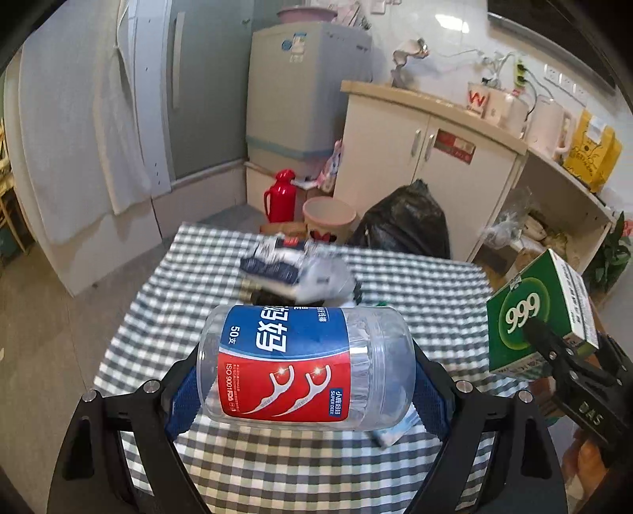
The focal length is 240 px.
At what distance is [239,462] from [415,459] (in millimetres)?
173

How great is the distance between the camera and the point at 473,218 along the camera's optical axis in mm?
729

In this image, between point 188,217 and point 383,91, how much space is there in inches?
45.35

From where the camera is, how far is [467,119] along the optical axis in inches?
21.82

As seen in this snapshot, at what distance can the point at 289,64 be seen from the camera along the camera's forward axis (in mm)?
751

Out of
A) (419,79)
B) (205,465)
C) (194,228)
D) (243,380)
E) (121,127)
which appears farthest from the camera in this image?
(419,79)

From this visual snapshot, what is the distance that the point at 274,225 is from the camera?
2.962 ft

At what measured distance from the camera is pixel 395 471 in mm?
166

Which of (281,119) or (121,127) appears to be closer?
(121,127)

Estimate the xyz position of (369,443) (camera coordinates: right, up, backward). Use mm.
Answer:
(61, -169, -191)

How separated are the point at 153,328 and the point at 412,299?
361 millimetres

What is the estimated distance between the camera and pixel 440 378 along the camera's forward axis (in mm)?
75

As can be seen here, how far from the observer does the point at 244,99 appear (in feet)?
3.409

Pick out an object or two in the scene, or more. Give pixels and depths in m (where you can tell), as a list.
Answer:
- clear plastic floss-pick jar [304,363]
- checkered-cloth counter [166,316]: 0.273 m

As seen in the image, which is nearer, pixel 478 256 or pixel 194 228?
pixel 194 228

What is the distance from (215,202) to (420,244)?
1.116m

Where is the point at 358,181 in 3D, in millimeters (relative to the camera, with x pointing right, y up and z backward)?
(225, 394, -1003)

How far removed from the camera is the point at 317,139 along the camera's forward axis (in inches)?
38.31
